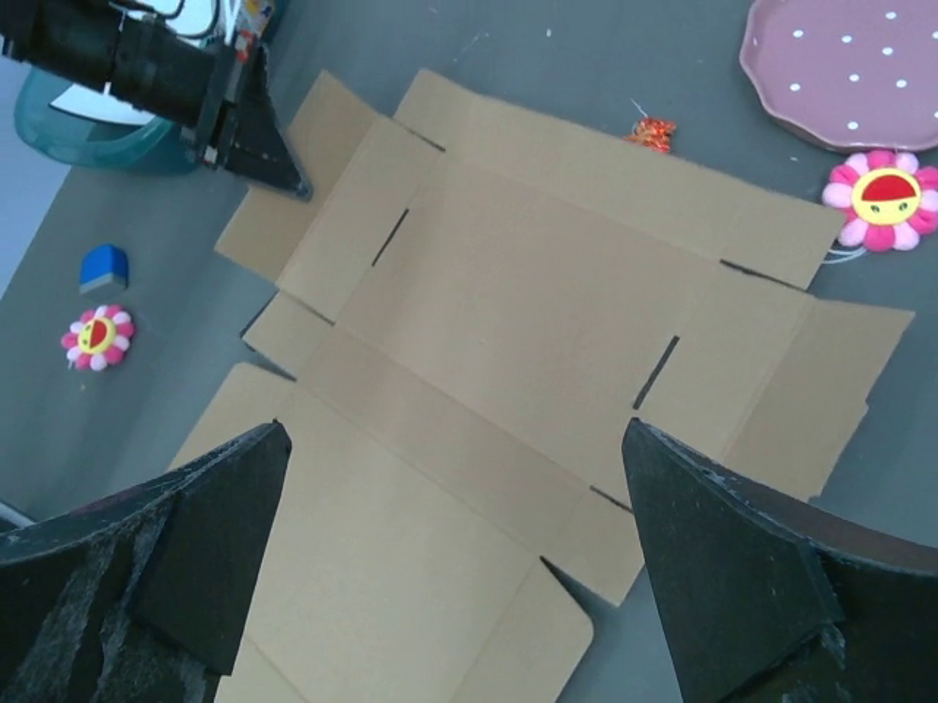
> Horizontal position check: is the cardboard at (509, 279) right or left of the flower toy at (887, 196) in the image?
left
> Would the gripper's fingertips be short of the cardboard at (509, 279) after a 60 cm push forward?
no
